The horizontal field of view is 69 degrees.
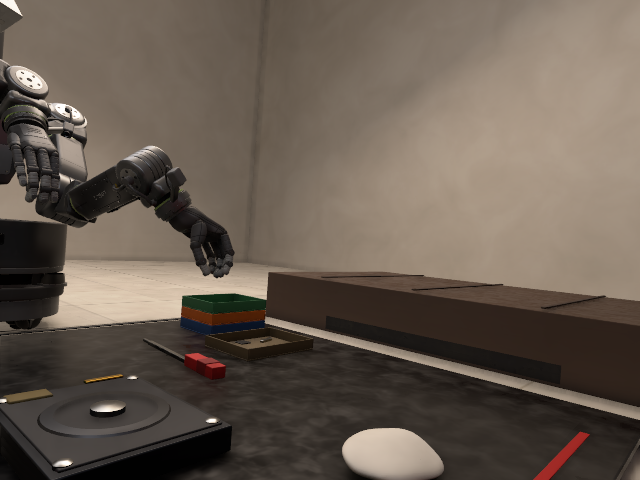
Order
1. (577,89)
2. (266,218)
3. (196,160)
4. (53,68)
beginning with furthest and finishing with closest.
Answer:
(266,218)
(196,160)
(53,68)
(577,89)

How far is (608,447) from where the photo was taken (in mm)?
581

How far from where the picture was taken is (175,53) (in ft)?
12.039

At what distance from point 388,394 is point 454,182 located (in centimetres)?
242.8

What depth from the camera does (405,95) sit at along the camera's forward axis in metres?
3.234

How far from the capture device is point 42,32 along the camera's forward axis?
297.6cm

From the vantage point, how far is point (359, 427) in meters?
0.589

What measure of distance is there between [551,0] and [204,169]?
8.999ft

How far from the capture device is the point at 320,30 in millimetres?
3819

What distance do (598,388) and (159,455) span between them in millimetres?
768

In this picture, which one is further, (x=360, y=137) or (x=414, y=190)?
(x=360, y=137)

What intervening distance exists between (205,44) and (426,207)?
2.328 meters

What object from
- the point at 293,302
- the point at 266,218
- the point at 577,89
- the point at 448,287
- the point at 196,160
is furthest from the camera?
the point at 266,218

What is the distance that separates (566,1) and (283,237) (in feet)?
8.415

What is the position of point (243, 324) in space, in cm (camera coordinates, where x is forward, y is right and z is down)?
(111.0, -18.4, 20.3)

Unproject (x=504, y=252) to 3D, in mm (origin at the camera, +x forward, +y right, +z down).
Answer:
(2721, 1087, 74)

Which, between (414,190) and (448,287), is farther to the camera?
(414,190)

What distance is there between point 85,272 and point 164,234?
1.290 m

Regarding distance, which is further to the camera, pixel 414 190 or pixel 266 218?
pixel 266 218

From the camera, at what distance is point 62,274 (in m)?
1.046

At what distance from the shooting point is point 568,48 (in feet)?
8.340

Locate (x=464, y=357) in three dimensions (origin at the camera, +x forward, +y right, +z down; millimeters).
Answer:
(1005, 314, 256)

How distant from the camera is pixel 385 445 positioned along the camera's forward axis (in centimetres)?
47.9
